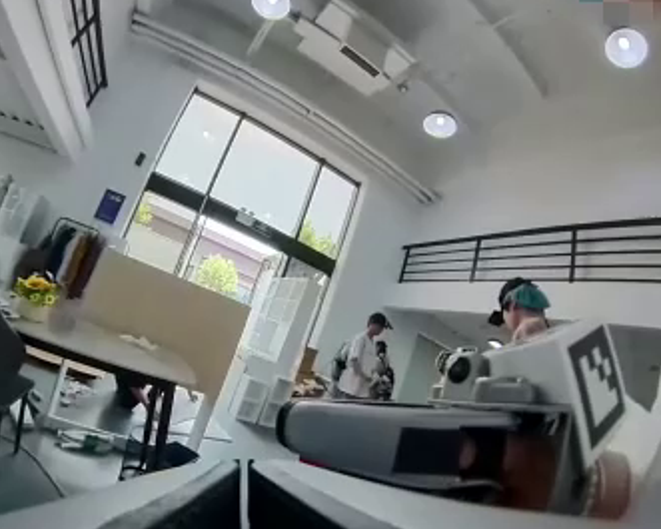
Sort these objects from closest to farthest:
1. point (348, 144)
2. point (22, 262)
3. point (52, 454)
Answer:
point (52, 454) → point (22, 262) → point (348, 144)

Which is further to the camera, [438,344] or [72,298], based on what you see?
[438,344]

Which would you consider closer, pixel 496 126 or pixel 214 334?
pixel 214 334

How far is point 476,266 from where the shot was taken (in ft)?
16.266

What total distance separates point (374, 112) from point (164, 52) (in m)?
3.977

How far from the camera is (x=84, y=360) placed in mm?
764

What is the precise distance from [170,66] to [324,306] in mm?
4859

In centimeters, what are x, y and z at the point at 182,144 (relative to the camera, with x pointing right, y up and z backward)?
(-225.6, 202.2, -435.1)

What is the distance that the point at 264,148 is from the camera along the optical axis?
17.104ft

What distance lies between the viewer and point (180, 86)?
4.177 m

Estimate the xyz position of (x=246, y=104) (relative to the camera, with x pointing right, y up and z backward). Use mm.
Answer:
(-1291, 2786, -4819)

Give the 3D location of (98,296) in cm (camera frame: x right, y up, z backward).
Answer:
(-129.1, -15.1, -135.6)

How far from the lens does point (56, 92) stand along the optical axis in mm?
2055

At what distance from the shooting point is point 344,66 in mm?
4446

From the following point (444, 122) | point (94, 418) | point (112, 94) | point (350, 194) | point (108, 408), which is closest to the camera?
point (94, 418)

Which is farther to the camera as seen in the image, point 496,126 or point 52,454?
point 496,126

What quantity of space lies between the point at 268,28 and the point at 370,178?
3.212 metres

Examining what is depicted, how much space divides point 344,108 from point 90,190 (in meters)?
4.550

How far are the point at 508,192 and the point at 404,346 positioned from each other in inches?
134.96

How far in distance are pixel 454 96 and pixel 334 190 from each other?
2.847 m

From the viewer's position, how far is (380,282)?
5980mm

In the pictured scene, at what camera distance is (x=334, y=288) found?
539.3 centimetres

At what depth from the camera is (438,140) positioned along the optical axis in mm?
6311
